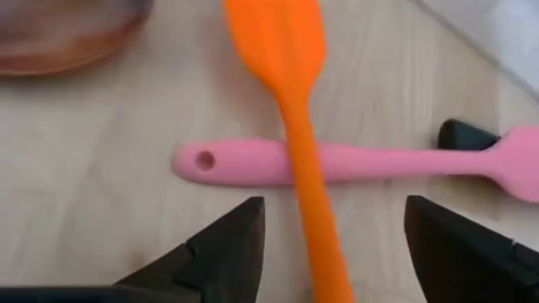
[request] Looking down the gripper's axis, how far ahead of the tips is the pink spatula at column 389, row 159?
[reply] 5.2 cm
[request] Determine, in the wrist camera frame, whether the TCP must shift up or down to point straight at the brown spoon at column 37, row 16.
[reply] up
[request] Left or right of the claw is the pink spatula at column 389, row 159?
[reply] right
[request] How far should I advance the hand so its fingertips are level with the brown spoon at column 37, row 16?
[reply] 3.1 cm
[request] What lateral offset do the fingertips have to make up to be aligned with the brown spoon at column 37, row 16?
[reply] left 9.6 cm
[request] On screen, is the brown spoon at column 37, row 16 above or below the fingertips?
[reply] above
